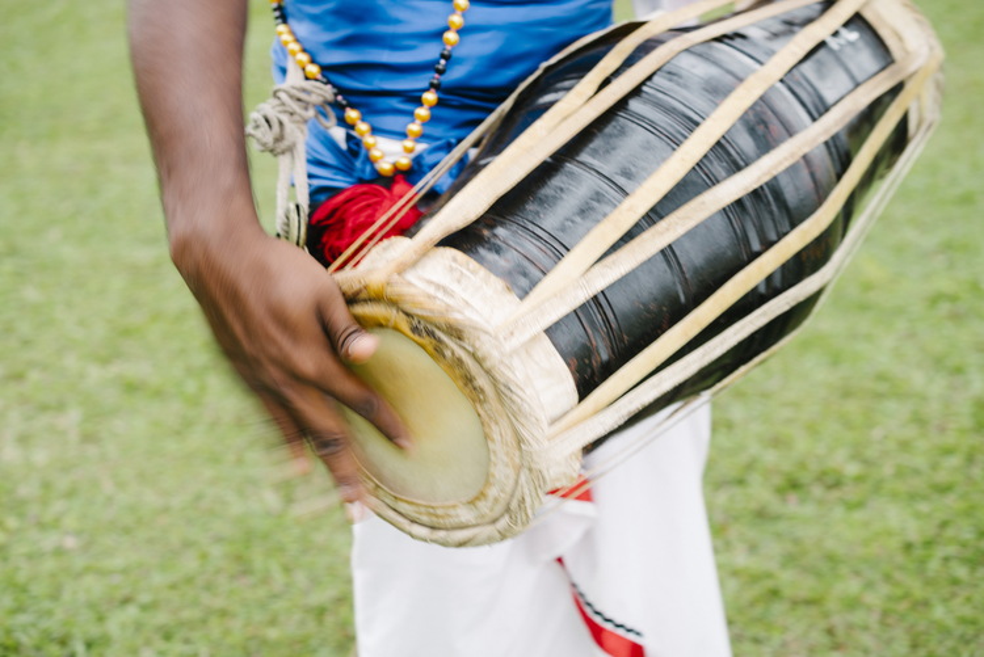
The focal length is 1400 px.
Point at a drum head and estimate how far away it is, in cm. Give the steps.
Position in the image: (427, 422)
Opposite edges: (378, 328), (451, 504)
Size in pixels = sqrt((451 - 378)**2 + (504 - 328)**2) = 191 px
Actual size ~ 13.5 cm
Depth = focal length * actual size / size in pixels = 1400 * 13.5 / 191 = 99.0 cm
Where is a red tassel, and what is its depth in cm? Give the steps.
Position in the image: (356, 217)
Opposite edges: (307, 241), (412, 188)
Size in pixels = sqrt((412 - 307)**2 + (241 - 188)**2) = 118 px
Actual size ~ 9.3 cm
Depth = focal length * actual size / size in pixels = 1400 * 9.3 / 118 = 110.3 cm
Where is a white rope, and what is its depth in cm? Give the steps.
Position in the image: (290, 144)
Opposite edges: (287, 240), (293, 62)
Size in pixels = sqrt((293 - 287)**2 + (240 - 62)**2) = 178 px
Actual size ~ 13.7 cm
Depth = focal length * actual size / size in pixels = 1400 * 13.7 / 178 = 107.8 cm
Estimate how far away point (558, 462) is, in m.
0.965
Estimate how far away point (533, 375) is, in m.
0.954
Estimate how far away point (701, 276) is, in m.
1.044
